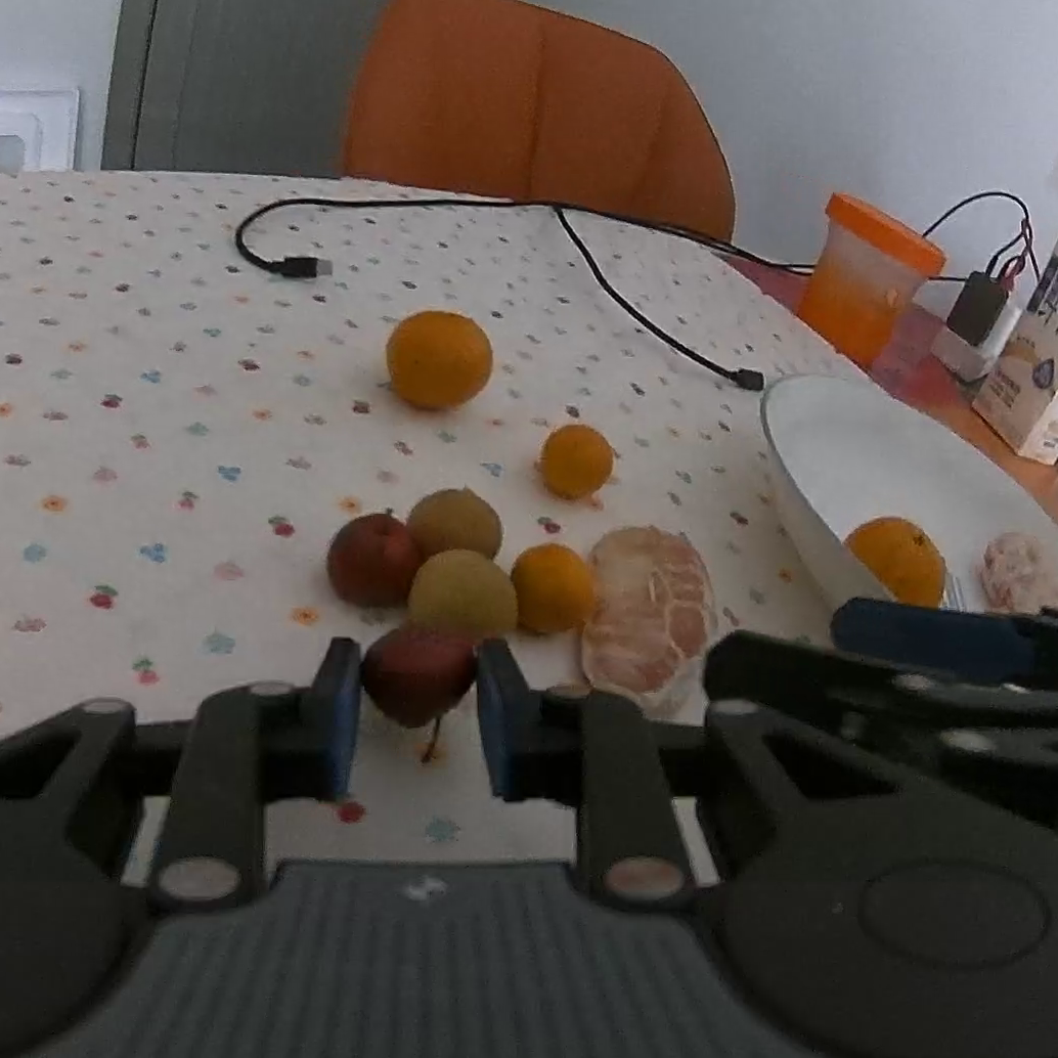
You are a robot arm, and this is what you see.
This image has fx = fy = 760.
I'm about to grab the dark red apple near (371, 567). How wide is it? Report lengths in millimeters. 24 millimetres.
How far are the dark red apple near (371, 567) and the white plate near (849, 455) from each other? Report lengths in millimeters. 251 millimetres.
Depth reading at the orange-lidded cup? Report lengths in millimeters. 457 millimetres.
